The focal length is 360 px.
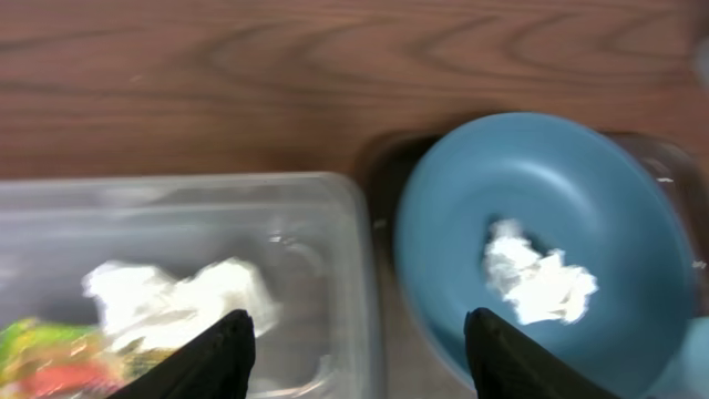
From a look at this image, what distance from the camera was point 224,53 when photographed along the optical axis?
0.316 meters

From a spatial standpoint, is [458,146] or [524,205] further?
[524,205]

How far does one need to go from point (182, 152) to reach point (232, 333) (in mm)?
243

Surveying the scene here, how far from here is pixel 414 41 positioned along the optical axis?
341 mm

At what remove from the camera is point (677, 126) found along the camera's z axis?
340 mm

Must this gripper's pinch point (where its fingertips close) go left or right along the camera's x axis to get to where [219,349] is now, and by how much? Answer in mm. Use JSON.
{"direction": "left", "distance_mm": 27}

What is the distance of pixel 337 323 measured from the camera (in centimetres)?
25.4

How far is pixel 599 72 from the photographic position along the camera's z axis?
351 mm

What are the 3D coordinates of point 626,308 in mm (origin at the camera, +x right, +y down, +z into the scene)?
(189, 76, 250)

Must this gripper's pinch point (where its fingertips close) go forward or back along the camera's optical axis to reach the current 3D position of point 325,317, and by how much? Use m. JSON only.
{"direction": "forward", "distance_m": 0.159}

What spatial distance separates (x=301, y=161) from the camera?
0.293 m

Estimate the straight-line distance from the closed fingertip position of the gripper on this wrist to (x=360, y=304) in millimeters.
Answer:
170

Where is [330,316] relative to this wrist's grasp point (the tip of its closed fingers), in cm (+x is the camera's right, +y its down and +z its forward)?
(-1.8, 4.9, 16.0)

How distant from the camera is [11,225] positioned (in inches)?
9.99

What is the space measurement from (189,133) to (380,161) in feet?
0.515

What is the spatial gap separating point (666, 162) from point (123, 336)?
0.436 metres

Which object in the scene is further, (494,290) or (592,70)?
(592,70)

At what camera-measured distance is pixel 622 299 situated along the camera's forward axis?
0.832 feet

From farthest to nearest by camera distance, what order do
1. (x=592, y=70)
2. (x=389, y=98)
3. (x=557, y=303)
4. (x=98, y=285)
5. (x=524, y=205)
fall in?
1. (x=592, y=70)
2. (x=389, y=98)
3. (x=524, y=205)
4. (x=557, y=303)
5. (x=98, y=285)

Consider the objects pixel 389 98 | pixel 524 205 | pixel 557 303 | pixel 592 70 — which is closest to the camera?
pixel 557 303

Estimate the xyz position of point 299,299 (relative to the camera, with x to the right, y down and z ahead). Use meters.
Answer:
(-0.041, 0.071, 0.257)

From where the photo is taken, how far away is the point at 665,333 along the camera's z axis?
227 mm

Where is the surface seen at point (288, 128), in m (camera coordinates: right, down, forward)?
(-0.057, -0.060, 0.301)

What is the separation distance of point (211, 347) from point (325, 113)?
10.21 inches

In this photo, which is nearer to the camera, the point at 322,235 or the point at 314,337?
the point at 314,337

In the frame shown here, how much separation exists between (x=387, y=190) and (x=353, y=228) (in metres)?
0.043

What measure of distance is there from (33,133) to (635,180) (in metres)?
0.457
